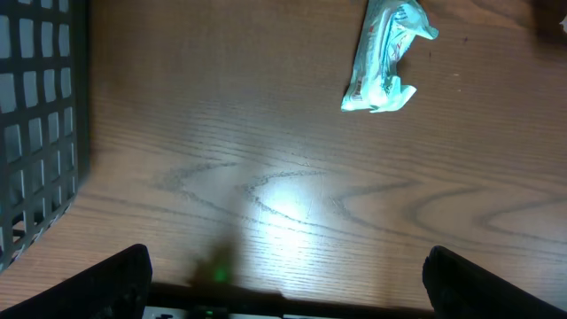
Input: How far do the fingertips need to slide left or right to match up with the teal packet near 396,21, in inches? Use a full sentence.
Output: The sideways correction needed to align the end effector with the teal packet near 396,21 is 4 in to the right.
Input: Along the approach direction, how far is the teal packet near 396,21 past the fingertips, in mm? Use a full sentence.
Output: Looking down the gripper's axis, the fingertips are behind the teal packet near 396,21 by 204 mm.
